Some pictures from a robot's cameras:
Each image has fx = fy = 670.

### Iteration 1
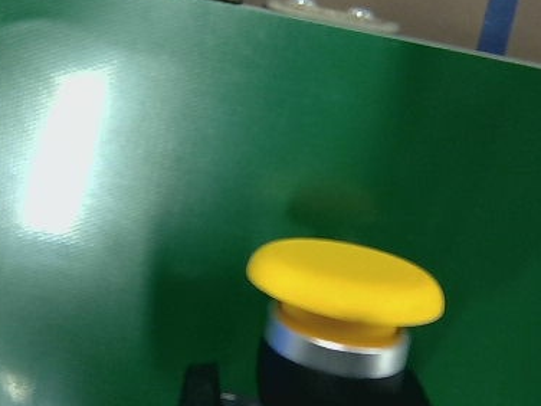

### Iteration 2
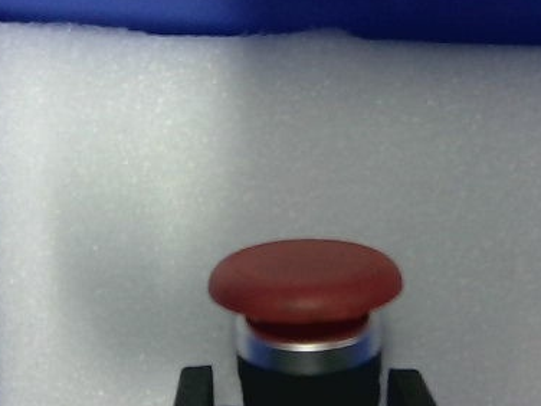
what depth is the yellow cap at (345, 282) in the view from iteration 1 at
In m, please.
around 0.139 m
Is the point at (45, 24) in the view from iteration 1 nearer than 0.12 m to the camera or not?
no
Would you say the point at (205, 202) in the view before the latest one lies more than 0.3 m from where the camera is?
no
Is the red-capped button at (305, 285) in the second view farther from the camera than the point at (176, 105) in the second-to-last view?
no
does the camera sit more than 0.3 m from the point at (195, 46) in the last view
no
